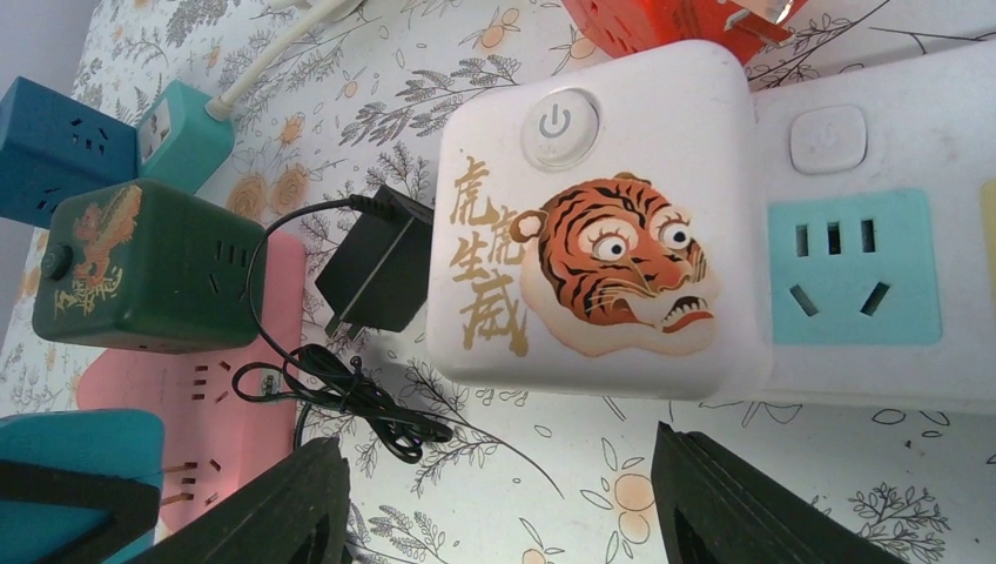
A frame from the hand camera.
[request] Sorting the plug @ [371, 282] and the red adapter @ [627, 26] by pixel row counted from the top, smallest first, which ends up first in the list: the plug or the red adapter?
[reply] The red adapter.
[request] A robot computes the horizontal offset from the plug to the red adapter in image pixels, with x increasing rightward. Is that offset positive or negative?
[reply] Positive.
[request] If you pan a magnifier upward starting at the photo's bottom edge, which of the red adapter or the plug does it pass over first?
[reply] The plug.
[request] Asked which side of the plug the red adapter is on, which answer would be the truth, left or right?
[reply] Right.
